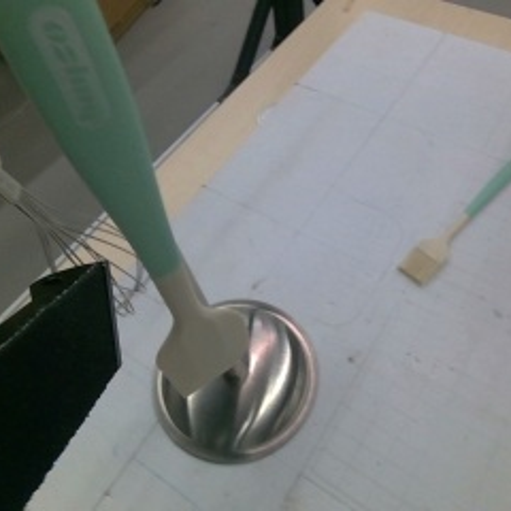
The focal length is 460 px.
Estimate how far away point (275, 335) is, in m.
0.431
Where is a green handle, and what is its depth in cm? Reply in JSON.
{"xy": [52, 35], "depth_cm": 13.1}
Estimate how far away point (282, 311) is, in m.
0.446
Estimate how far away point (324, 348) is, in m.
0.426
